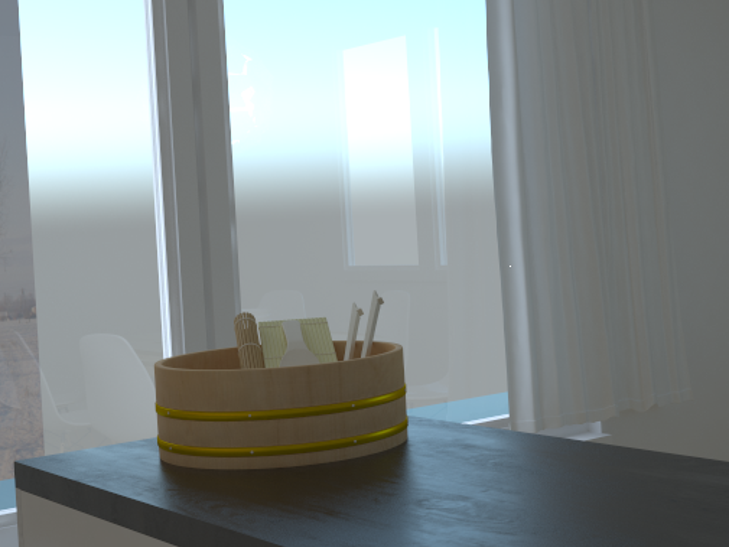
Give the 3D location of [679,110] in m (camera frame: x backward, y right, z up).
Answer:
(-4.38, 1.10, 0.57)

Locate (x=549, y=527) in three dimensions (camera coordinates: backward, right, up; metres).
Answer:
(-1.35, 0.19, -0.27)

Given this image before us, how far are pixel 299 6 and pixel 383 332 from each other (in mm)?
971

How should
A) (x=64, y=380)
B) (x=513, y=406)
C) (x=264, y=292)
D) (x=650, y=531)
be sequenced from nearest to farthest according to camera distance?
1. (x=650, y=531)
2. (x=64, y=380)
3. (x=264, y=292)
4. (x=513, y=406)

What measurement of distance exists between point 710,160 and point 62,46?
2.36 m

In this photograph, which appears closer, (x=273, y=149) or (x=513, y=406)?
(x=273, y=149)

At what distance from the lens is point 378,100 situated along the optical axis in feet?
12.3

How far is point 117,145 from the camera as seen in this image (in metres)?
3.28

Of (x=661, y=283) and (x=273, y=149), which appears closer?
(x=273, y=149)

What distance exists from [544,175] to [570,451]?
2198 millimetres

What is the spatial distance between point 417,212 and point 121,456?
2.00 metres

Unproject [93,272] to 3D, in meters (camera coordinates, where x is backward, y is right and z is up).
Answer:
(-3.25, -0.68, 0.01)

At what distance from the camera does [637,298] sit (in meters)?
4.11

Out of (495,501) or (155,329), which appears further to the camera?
(155,329)

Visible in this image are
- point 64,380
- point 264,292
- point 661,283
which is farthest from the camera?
point 661,283

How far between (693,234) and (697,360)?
17.3 inches

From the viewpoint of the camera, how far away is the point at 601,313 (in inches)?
156

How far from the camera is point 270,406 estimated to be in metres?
1.78

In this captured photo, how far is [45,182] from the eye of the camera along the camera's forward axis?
3175 millimetres

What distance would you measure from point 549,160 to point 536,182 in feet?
0.27

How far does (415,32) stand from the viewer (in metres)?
3.83

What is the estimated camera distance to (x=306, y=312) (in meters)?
3.61

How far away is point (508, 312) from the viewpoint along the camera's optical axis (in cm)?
387
